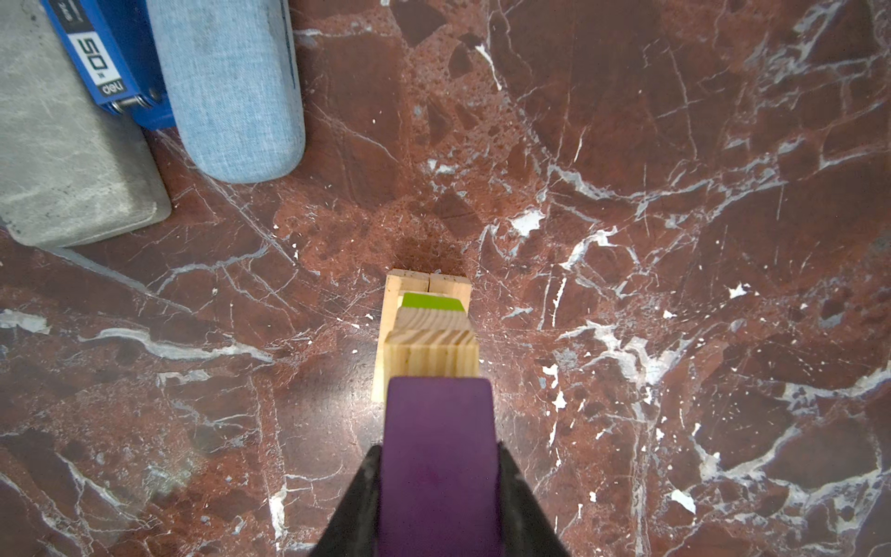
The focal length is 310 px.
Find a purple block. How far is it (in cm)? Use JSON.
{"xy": [441, 443], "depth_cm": 8.0}
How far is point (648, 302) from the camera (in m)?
0.22
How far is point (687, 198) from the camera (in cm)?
20.7
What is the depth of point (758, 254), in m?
0.21
